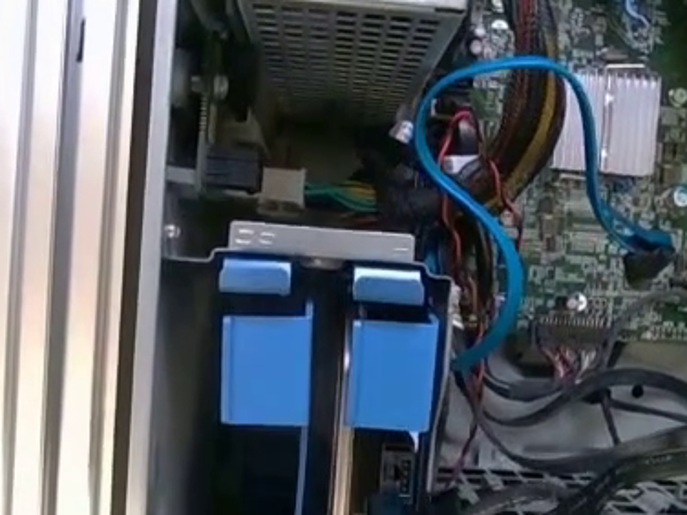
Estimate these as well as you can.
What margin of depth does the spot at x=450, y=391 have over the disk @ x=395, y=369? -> Approx. 13.7 centimetres.
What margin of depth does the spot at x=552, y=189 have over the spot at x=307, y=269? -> Approx. 13.2 centimetres.
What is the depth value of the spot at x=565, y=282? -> Approx. 31.1 centimetres.
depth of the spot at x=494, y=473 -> Approx. 30.4 centimetres.
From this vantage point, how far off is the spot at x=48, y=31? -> Approx. 32.2 centimetres.
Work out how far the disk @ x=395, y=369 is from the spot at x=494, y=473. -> Approx. 15.7 centimetres.
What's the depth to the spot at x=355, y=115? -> Approx. 28.3 centimetres.
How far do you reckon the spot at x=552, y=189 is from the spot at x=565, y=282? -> Approx. 4.0 centimetres.
